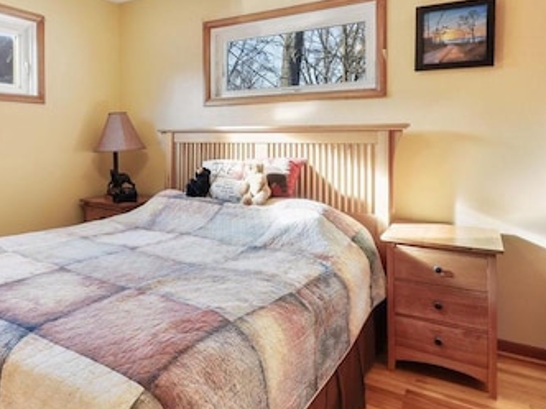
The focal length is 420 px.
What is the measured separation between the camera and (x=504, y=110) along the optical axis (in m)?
2.57

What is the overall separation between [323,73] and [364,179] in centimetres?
78

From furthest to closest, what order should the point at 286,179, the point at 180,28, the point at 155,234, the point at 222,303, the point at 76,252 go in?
the point at 180,28 → the point at 286,179 → the point at 155,234 → the point at 76,252 → the point at 222,303

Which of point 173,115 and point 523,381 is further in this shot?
point 173,115

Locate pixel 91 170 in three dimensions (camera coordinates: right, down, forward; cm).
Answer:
(-156, -29, 339)

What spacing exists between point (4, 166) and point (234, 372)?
7.87 feet

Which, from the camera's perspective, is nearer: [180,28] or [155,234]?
[155,234]

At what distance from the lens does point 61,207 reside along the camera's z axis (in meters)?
3.12

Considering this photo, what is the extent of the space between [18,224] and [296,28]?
7.92 ft

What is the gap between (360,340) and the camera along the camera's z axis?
88.3 inches

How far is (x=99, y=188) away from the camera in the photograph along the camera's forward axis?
11.4ft

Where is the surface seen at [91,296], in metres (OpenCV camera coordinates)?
(-0.61, 0.30, 1.35)

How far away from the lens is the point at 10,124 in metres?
2.63

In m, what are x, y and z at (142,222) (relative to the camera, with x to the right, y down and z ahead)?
(-0.81, 0.11, 2.53)

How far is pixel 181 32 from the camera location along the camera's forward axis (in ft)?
10.7

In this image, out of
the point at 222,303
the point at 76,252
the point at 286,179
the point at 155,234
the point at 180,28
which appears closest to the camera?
the point at 222,303

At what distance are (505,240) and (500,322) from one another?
1.49 feet

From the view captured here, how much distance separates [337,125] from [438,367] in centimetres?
139

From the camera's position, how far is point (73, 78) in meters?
3.09

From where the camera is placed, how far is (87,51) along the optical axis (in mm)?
3203

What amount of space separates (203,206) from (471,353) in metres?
1.46

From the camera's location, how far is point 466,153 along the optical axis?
2660 millimetres

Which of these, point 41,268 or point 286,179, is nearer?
point 41,268
